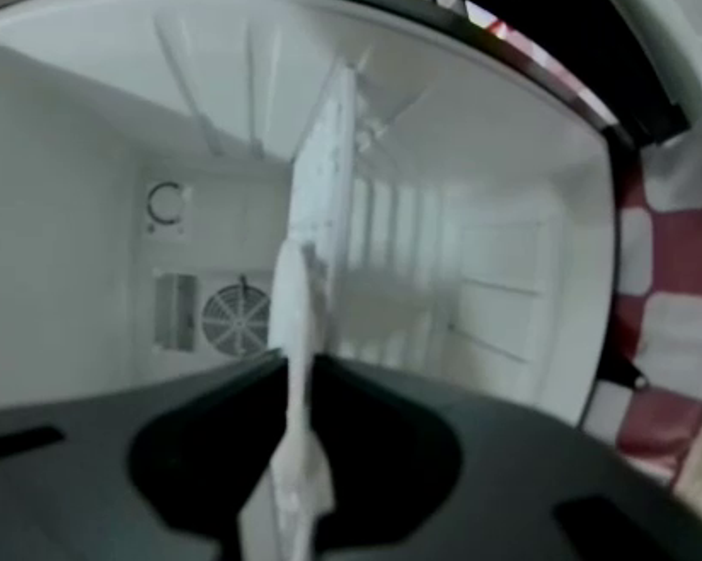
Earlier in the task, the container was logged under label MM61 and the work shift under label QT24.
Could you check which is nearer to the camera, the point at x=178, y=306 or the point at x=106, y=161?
the point at x=106, y=161

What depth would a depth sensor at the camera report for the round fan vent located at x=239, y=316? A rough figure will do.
about 25 cm

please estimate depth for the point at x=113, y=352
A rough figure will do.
about 19 cm

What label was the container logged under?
MM61

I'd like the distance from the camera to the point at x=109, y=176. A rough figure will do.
about 15 cm

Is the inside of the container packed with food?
No, it isn't.

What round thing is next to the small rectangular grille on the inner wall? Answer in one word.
Vent

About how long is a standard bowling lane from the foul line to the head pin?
About 60 feet (18 metres)

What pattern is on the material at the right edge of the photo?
It has a red and white checkered pattern.

